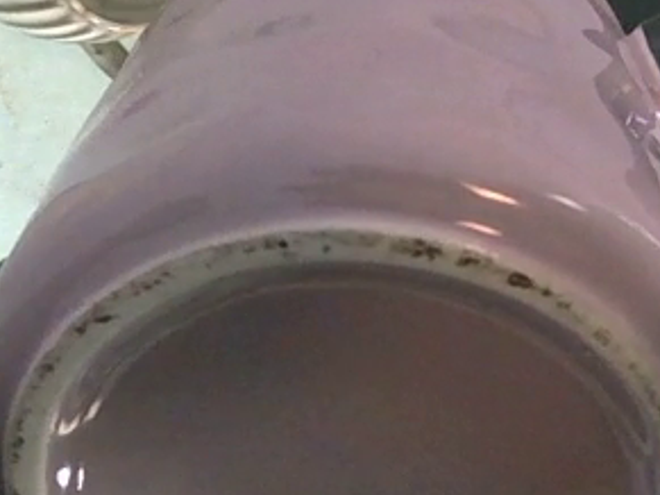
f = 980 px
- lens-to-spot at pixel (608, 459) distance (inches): 3.8
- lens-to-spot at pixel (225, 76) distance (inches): 3.7
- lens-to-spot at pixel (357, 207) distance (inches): 3.2
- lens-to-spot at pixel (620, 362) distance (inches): 3.4
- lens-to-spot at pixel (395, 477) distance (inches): 4.0
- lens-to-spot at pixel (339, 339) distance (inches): 3.6
